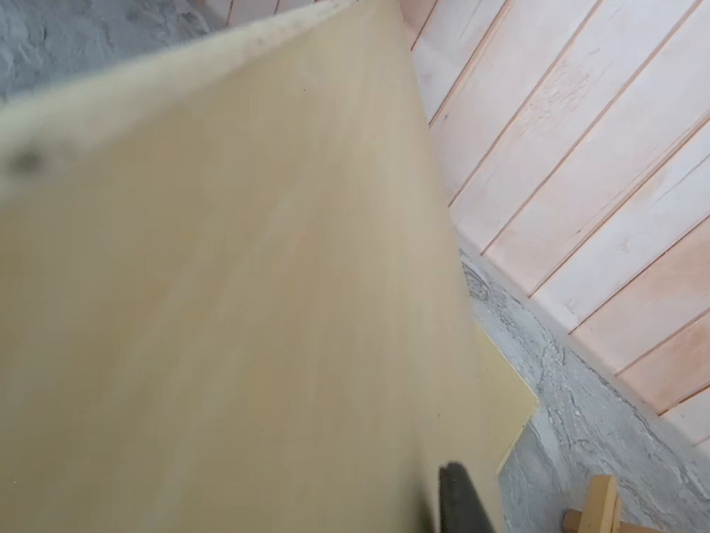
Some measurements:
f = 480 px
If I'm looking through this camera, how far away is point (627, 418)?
20.2 inches
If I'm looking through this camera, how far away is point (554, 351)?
20.6 inches
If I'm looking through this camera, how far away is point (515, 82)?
19.1 inches
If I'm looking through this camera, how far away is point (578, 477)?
17.5 inches
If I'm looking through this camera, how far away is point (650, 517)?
17.8 inches
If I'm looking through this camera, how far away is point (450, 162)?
22.5 inches
